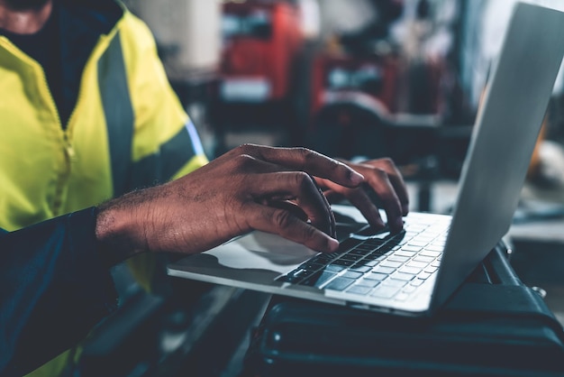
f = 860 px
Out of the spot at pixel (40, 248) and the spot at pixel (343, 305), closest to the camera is the spot at pixel (343, 305).
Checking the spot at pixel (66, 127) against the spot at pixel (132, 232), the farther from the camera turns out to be the spot at pixel (66, 127).
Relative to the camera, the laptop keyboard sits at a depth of 930 mm.
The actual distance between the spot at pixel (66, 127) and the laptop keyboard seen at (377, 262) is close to 653 mm.
